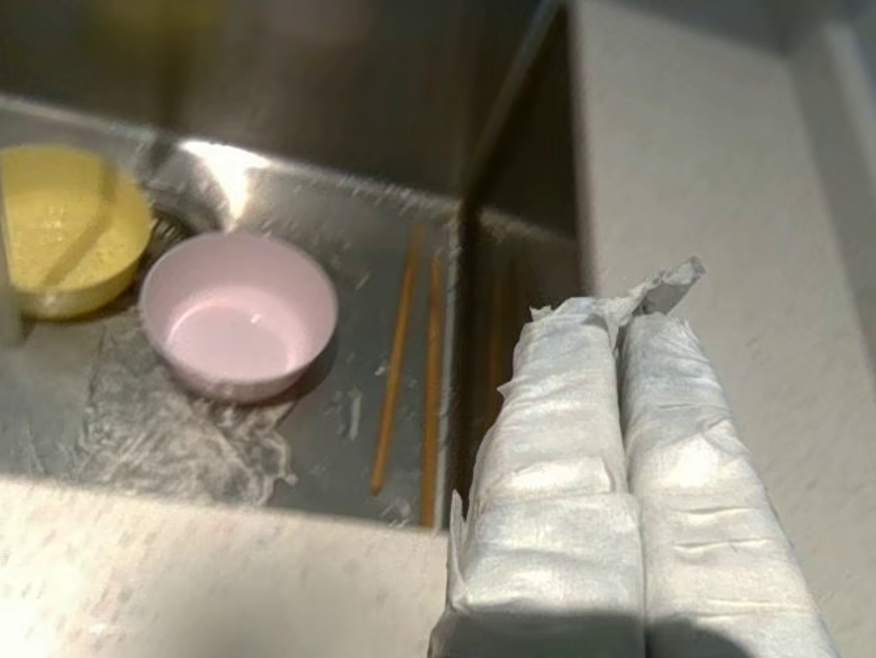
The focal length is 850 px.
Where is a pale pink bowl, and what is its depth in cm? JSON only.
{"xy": [235, 293], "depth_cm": 60.8}
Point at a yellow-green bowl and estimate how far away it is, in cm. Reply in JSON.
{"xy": [79, 208], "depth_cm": 57.4}
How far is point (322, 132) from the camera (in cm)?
65.5
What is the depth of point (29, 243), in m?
0.554
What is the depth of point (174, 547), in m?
0.291
